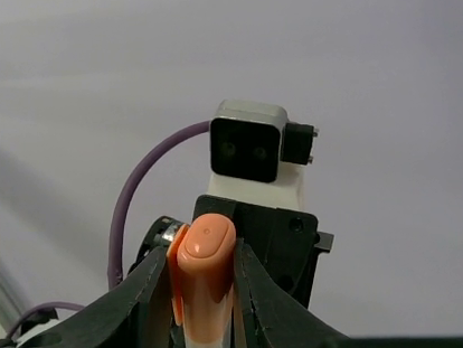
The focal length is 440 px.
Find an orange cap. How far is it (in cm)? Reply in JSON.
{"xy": [205, 252], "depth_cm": 12.5}
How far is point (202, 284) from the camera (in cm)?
12.5
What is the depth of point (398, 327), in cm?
64.8
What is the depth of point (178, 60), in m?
0.66
